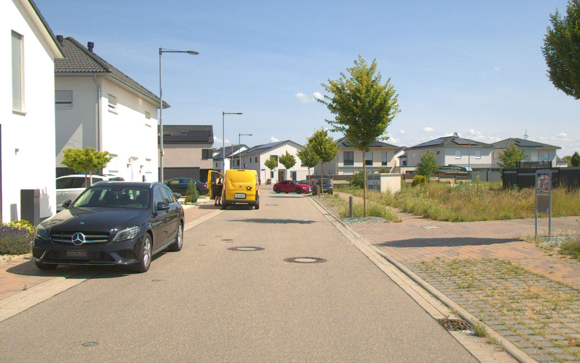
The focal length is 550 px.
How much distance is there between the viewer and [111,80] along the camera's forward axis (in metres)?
25.7

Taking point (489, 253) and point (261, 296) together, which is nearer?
point (261, 296)

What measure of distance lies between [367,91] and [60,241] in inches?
555

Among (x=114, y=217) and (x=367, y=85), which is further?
(x=367, y=85)

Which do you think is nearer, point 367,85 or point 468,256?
point 468,256

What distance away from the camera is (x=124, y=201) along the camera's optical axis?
12046 mm

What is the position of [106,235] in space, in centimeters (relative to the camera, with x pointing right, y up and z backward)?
(-288, -80, -871)

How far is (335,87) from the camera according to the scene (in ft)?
67.5

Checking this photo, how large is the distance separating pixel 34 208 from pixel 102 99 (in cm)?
975

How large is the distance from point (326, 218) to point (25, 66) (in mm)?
12301

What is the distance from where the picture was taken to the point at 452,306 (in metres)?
6.88

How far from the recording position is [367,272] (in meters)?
9.36

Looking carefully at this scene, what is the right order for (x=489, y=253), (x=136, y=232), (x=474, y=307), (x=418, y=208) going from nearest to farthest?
(x=474, y=307) < (x=136, y=232) < (x=489, y=253) < (x=418, y=208)

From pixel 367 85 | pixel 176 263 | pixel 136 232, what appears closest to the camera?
pixel 136 232

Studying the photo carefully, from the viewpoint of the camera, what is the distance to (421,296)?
7.53 m

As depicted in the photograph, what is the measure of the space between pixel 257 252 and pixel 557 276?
20.0ft

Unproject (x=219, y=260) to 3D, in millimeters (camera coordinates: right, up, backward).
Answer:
(-1380, -1454, -10817)

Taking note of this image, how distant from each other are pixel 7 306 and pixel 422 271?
617 cm

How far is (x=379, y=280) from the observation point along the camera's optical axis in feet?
28.1

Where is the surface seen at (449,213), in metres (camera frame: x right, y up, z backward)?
(5.61, -1.09, -19.42)

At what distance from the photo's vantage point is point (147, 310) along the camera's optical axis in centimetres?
654

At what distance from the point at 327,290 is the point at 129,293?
2.71 metres

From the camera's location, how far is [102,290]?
307 inches
